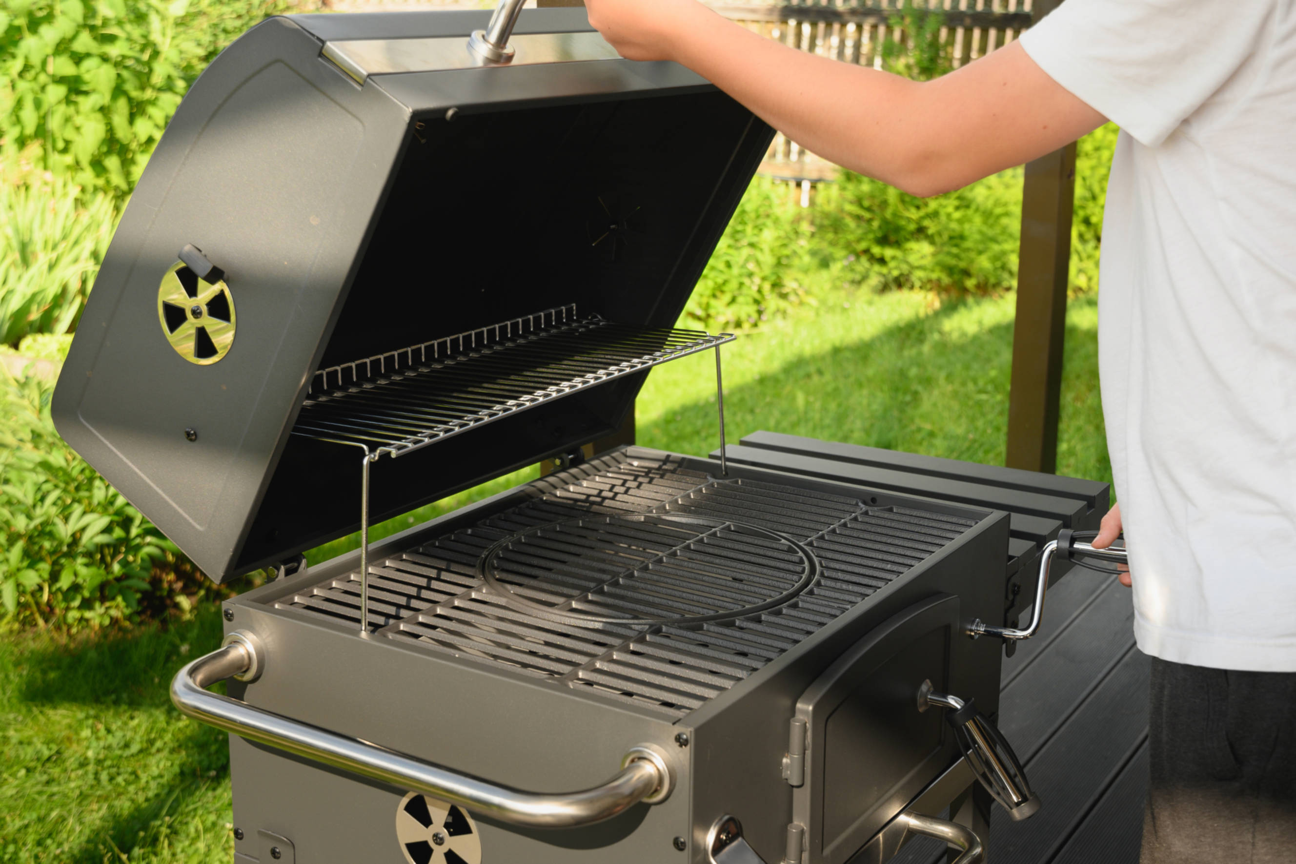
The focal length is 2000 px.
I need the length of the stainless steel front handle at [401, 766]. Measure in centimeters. My estimate is 36.6 cm.
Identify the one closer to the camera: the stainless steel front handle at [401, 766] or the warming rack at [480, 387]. Closer: the stainless steel front handle
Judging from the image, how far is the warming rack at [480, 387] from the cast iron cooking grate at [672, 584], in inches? Approximately 9.9 in.
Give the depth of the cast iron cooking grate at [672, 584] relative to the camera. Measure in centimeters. About 175.4 cm from the camera.
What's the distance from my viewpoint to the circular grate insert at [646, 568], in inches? 70.6 in.
